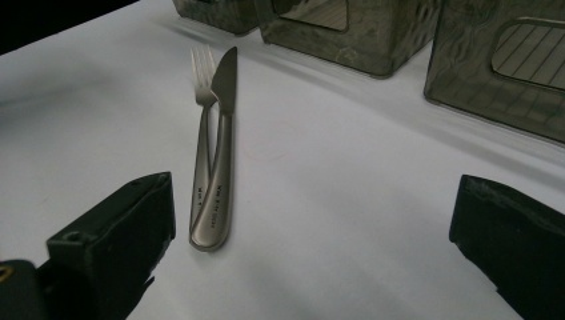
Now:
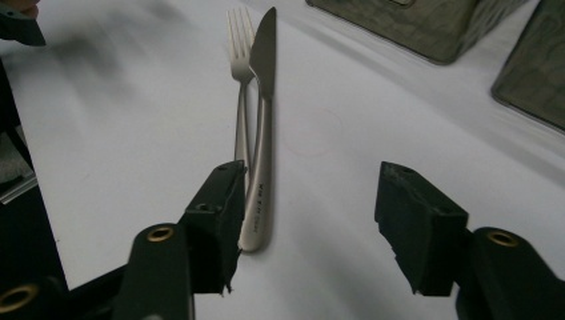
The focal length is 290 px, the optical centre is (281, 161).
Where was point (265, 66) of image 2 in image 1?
[226, 89]
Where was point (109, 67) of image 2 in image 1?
[79, 103]
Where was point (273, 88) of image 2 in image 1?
[234, 108]
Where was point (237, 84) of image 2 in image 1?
[201, 108]
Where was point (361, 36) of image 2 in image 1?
[312, 63]
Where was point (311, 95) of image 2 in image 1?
[268, 111]
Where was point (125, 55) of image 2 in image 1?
[95, 92]
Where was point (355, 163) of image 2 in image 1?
[309, 162]
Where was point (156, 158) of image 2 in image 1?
[118, 175]
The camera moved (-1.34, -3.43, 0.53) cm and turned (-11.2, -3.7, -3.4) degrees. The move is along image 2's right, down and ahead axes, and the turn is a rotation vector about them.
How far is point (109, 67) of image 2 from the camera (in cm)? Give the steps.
In image 1: (79, 103)
Lens distortion: small
Without the rotation = (79, 103) rotated by (11.2, 3.7, 3.4) degrees = (100, 33)
Shift in y = 33 − 67 = -34 px
Pixels from centre = 33 − 161 = -128 px
Depth = (focal length × move down − pixels from centre × move ahead) ÷ shift = (290 × (-3.43) − (-128) × 0.53) ÷ (-34) = (-994.7 − (-67.84)) ÷ (-34) = -926.86 ÷ (-34) = 27.3 cm
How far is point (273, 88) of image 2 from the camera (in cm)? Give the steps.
In image 1: (234, 108)
Lens distortion: small
Without the rotation = (234, 108) rotated by (11.2, 3.7, 3.4) degrees = (256, 45)
Shift in y = 45 − 88 = -43 px
Pixels from centre = 45 − 161 = -116 px
Depth = (focal length × move down − pixels from centre × move ahead) ÷ shift = (290 × (-3.43) − (-116) × 0.53) ÷ (-43) = (-994.7 − (-61.48)) ÷ (-43) = -933.22 ÷ (-43) = 21.7 cm
